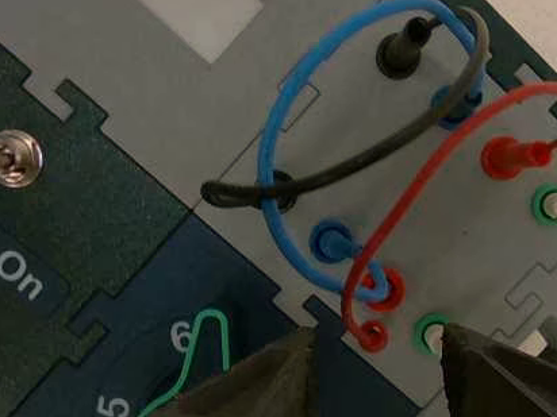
[INFO] 3D dist the red socket at (392,292) to the surface at (338,216): 3 cm
[INFO] Euclidean distance the surface at (84,307) to the surface at (22,369): 3 cm
[INFO] estimated 3D distance, the surface at (227,73) to the surface at (57,247): 8 cm
[INFO] camera range to the red socket at (392,292): 18 cm
